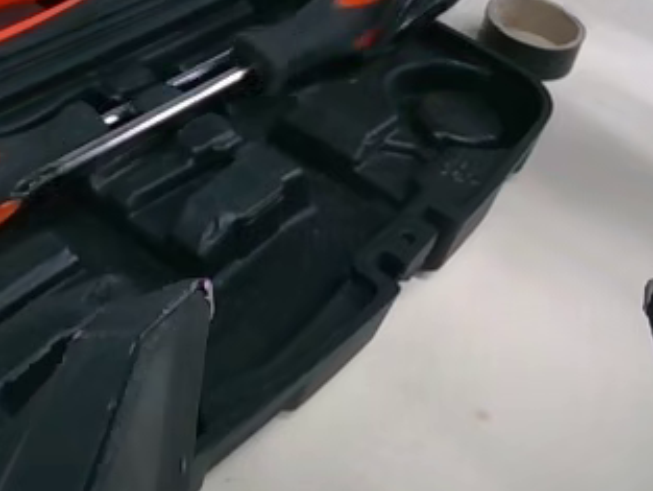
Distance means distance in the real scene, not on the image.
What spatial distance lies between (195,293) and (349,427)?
126mm

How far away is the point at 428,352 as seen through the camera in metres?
0.236

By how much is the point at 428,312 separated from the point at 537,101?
0.352 feet

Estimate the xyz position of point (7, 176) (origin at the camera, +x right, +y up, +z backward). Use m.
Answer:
(-0.089, 0.019, -0.235)

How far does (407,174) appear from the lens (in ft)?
0.912

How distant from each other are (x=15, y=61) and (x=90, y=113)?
0.029m

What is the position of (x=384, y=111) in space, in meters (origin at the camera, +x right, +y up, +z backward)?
(0.021, 0.047, -0.292)

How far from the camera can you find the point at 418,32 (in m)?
0.325

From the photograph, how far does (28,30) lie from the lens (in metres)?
0.277

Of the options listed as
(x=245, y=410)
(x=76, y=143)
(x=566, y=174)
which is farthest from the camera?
(x=566, y=174)

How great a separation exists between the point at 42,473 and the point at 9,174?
187 mm

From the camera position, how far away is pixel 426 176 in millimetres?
274

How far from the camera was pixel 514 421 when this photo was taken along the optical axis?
225 mm

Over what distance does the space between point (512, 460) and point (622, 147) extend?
0.536 feet

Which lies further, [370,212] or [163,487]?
[370,212]

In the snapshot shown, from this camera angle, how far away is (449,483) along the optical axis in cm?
20.8

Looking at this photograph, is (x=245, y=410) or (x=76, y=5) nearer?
(x=245, y=410)

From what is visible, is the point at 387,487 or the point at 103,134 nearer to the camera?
the point at 387,487

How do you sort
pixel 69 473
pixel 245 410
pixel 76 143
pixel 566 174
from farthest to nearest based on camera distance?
pixel 566 174, pixel 76 143, pixel 245 410, pixel 69 473

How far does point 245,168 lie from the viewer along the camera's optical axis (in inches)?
10.05

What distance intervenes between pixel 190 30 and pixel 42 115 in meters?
0.069

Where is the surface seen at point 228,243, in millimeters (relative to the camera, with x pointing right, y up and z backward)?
(-28, 1, -238)

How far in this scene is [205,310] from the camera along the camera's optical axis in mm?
105
